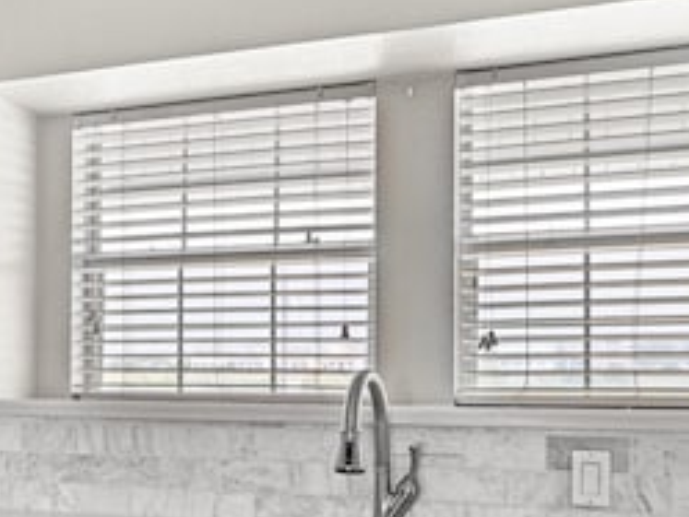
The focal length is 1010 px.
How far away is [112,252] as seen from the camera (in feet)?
9.02

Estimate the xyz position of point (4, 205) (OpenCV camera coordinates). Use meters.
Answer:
(-0.93, -0.15, 2.70)

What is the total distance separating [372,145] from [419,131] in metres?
0.12

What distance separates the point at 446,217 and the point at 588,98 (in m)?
0.40

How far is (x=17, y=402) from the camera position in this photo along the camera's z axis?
2483 mm

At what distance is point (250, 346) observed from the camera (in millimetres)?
2627

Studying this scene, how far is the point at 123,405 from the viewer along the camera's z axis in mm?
2459

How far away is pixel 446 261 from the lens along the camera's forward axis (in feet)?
8.17

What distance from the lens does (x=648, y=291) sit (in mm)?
2382

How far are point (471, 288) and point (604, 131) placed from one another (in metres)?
0.45

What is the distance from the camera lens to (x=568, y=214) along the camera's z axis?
2447mm

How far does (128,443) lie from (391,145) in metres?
0.99

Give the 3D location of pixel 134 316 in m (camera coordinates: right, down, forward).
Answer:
(-0.57, 0.16, 2.72)

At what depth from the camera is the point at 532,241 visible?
2442 millimetres

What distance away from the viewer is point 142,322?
2.71 m

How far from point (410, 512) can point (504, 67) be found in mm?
1066

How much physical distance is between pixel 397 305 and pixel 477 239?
0.24m

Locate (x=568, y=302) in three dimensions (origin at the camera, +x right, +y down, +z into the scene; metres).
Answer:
(0.50, 0.11, 2.42)
